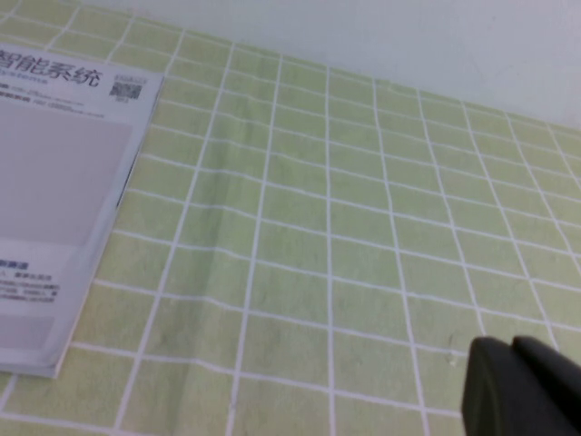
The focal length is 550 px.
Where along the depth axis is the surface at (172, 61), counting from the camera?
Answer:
0.487 meters.
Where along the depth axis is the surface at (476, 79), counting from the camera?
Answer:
0.568 meters.
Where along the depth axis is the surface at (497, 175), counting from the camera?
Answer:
0.484 meters.
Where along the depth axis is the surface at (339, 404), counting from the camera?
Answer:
0.274 meters.
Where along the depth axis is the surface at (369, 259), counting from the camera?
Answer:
0.359 meters.
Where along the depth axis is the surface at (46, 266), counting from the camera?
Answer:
0.289 meters.
